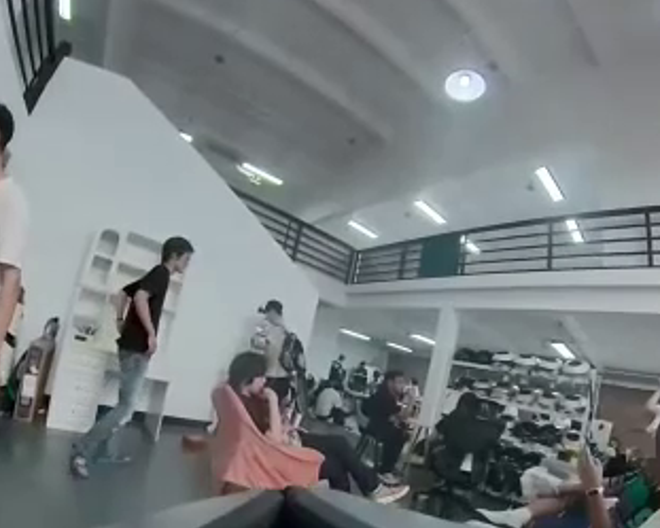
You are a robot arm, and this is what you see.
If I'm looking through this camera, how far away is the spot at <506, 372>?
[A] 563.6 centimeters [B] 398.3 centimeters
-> [B]
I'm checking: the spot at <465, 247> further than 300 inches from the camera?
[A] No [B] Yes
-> [A]
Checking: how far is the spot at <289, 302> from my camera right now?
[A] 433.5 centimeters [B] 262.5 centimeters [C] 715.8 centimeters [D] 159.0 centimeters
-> [A]
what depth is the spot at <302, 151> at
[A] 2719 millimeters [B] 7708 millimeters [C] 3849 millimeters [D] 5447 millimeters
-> [B]
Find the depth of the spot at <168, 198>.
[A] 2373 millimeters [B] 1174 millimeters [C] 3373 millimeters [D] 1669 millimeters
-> [C]
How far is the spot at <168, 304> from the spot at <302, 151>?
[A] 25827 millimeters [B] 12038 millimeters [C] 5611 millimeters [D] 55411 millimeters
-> [C]
